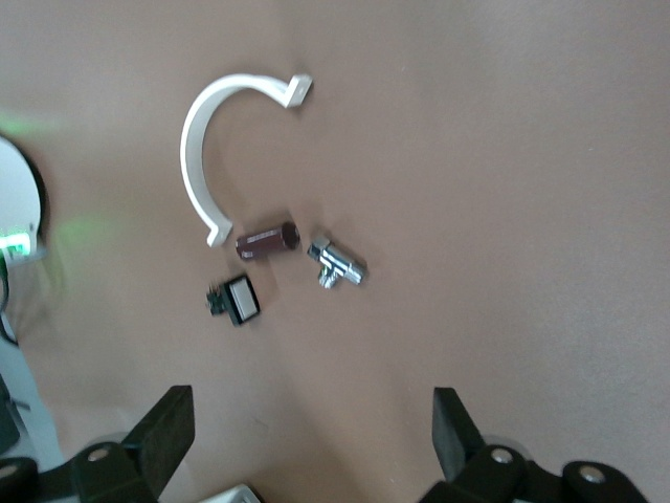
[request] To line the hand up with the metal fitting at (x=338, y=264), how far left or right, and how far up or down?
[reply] Right 1.0cm / up 3.5cm.
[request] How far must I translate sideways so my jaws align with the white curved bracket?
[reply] Left 3.2cm.
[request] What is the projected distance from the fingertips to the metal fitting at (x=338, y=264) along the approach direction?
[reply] 22.5cm.
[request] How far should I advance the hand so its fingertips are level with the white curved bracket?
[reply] 20.3cm.
